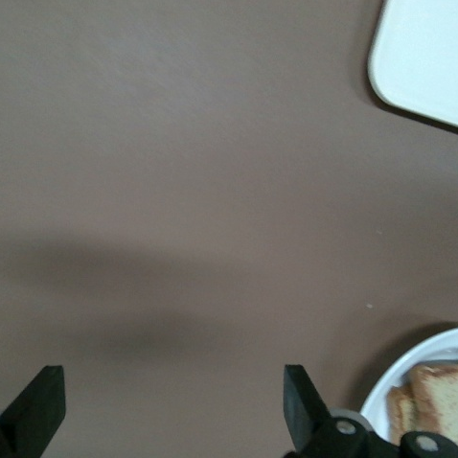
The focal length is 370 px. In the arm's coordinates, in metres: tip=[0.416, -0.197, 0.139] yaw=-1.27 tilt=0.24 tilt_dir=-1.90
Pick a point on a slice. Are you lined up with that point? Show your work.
Slice: pixel (400, 402)
Spot straight below the gripper: (151, 268)
Gap right in the picture ≈ 0.228 m
Gap up in the picture ≈ -0.144 m
Picture right, in the arm's axes = (cos(yaw), sin(yaw)) = (cos(-1.27), sin(-1.27)) = (0.296, -0.955)
Picture up, in the arm's axes = (-sin(yaw), cos(yaw)) = (0.955, 0.296)
Move = gap right × picture right + gap up × picture up = 0.228 × (0.296, -0.955) + (-0.144) × (0.955, 0.296) = (-0.070, -0.260) m
Goal = tip + move = (0.416, -0.197) + (-0.070, -0.260) = (0.346, -0.457) m
Length of the move = √((-0.070)² + (-0.260)²) = 0.269 m
Lined up (within 0.02 m)? 0.269 ≥ 0.02, so no
